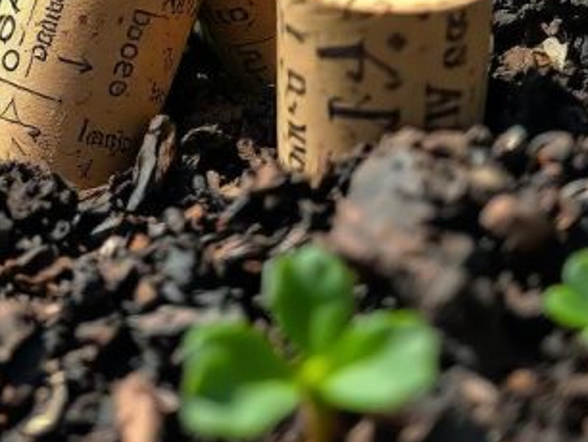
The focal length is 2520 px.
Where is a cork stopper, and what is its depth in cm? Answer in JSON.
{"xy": [79, 41], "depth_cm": 33.4}
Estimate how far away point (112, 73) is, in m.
0.334
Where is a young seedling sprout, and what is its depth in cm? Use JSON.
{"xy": [306, 356], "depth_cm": 28.6}
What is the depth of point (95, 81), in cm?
33.4
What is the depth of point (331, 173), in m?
0.314
